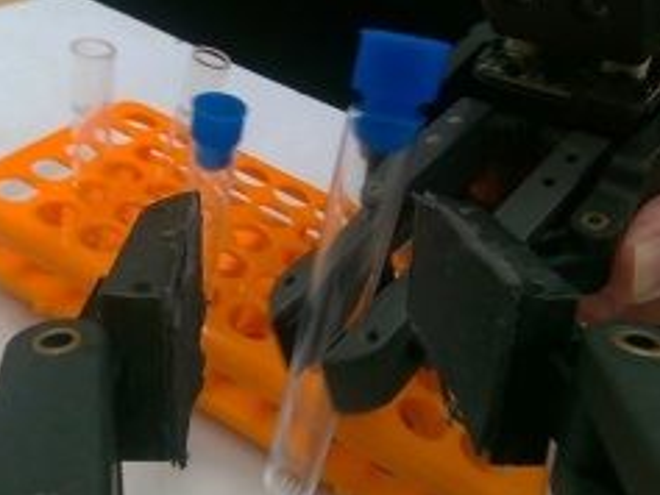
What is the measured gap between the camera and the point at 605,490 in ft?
0.243

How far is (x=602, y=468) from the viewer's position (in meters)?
0.074

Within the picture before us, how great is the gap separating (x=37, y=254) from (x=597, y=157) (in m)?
0.188

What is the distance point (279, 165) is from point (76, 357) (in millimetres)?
345

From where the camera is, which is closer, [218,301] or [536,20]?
[536,20]

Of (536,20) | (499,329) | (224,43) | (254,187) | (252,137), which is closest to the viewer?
(499,329)

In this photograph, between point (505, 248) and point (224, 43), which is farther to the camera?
point (224, 43)

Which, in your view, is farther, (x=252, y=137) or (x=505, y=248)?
(x=252, y=137)

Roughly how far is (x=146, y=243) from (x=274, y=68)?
3.782 feet

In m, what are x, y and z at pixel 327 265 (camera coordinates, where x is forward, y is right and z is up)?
(0.125, -0.001, -0.004)

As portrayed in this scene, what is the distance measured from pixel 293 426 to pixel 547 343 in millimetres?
73

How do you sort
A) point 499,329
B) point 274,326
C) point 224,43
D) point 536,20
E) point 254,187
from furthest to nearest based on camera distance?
1. point 224,43
2. point 254,187
3. point 536,20
4. point 274,326
5. point 499,329

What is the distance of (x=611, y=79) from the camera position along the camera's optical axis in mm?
167

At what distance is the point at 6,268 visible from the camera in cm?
23.4

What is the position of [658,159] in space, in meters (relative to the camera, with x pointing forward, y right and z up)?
(0.150, 0.075, 0.020)

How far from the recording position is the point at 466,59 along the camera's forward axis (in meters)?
0.187

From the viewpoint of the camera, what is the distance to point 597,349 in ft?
0.243

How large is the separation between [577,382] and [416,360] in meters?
0.066

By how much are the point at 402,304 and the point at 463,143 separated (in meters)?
0.065

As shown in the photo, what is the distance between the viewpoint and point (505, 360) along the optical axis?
0.077m

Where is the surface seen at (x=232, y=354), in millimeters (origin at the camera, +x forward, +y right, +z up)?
(208, -34, -37)

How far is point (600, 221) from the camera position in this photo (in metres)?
0.144

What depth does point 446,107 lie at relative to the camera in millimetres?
186
